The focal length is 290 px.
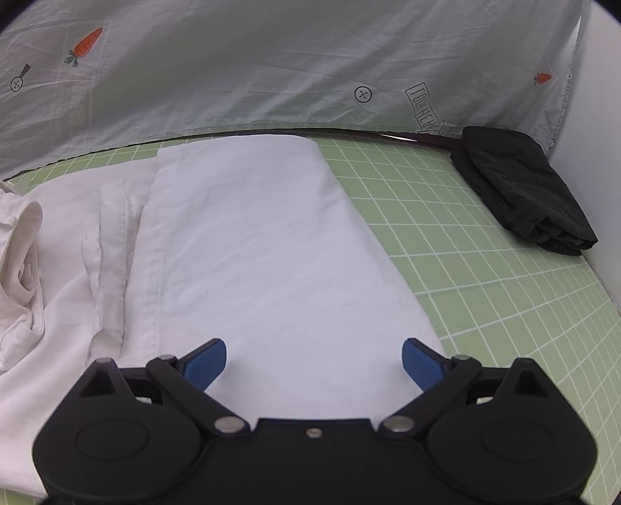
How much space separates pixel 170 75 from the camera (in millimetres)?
305

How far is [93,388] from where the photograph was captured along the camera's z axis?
0.062 metres

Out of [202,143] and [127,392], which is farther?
[202,143]

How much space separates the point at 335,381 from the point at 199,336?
3.60 inches

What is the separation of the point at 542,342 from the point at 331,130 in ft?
1.442

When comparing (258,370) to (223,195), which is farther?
(223,195)

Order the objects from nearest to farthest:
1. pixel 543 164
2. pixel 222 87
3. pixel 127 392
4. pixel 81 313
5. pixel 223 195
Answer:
pixel 127 392 → pixel 81 313 → pixel 223 195 → pixel 222 87 → pixel 543 164

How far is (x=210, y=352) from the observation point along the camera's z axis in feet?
0.380

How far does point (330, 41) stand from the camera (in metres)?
0.327

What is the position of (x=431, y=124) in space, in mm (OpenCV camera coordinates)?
(207, -262, 452)

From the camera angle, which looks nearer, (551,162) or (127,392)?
(127,392)

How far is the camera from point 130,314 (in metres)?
0.171

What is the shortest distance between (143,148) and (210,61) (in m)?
0.157

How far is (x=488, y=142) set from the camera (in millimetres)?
431

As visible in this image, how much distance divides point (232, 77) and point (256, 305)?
13.52 inches

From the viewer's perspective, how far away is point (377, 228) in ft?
0.983

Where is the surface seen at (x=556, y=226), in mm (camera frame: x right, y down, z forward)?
(364, -63, 325)

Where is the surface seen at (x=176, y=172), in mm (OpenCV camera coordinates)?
(-138, -94, 250)

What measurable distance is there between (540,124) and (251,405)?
0.743 meters

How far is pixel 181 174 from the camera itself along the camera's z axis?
9.79 inches

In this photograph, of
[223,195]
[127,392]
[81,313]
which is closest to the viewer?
[127,392]

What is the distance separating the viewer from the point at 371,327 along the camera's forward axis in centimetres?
19.7

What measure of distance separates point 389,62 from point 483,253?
0.315 meters
